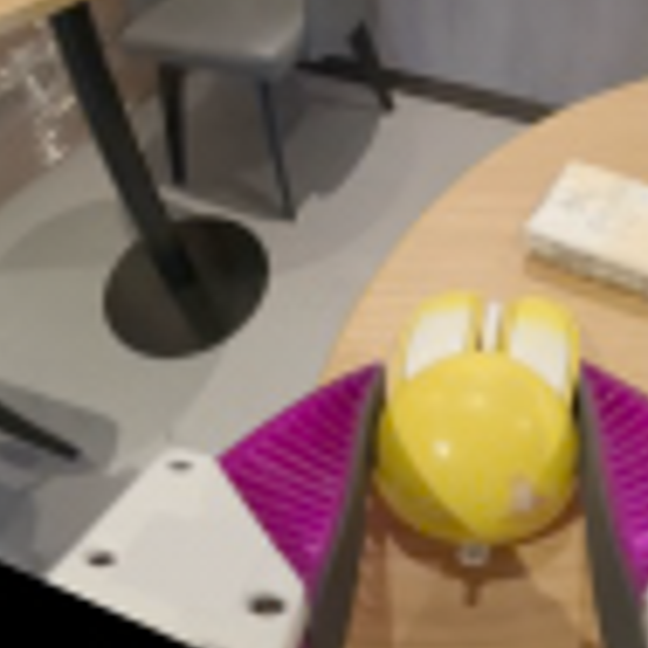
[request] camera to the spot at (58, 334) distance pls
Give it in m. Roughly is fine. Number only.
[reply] 1.39
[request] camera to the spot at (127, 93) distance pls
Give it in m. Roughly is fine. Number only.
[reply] 1.87
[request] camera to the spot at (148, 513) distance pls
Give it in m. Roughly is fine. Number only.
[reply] 0.10
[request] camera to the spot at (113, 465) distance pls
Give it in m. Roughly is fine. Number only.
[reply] 1.16
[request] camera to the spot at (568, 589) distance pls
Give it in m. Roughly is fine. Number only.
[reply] 0.16
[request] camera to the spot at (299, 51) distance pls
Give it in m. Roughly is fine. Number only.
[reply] 1.14
